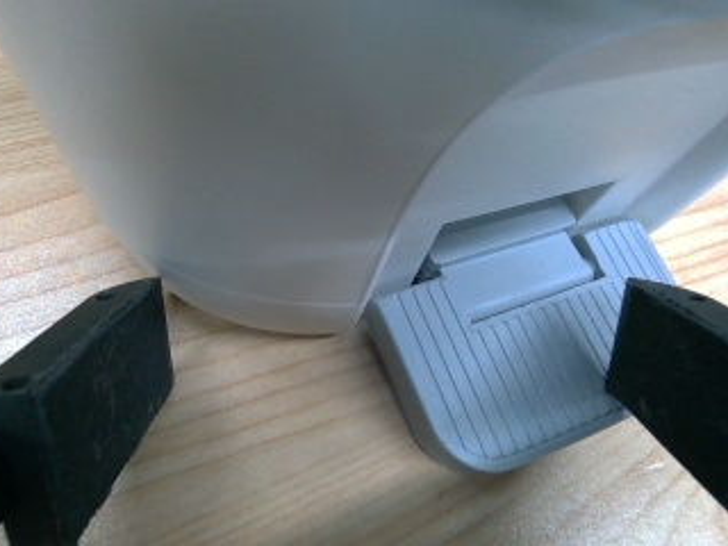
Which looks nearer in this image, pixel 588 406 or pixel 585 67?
pixel 585 67

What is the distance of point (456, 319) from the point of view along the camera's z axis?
0.312 feet

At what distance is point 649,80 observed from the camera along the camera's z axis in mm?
64

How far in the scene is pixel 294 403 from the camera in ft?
0.33

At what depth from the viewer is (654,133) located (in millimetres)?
81

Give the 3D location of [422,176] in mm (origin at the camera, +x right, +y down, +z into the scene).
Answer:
(7, -12, 60)

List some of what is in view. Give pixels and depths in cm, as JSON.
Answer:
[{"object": "pedal", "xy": [517, 353], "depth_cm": 9.6}]

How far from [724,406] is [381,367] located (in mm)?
59

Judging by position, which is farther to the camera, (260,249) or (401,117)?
(260,249)

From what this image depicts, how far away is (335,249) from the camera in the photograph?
72 millimetres

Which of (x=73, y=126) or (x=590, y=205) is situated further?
(x=590, y=205)

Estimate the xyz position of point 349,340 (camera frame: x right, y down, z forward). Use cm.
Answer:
(-0.3, 1.5, 10.9)

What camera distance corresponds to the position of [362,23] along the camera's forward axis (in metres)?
0.04

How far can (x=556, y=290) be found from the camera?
0.10 m

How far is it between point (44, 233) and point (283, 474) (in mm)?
75

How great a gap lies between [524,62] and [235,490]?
0.08 meters

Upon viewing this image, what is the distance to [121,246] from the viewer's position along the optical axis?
0.357ft

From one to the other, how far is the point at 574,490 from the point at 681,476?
25mm
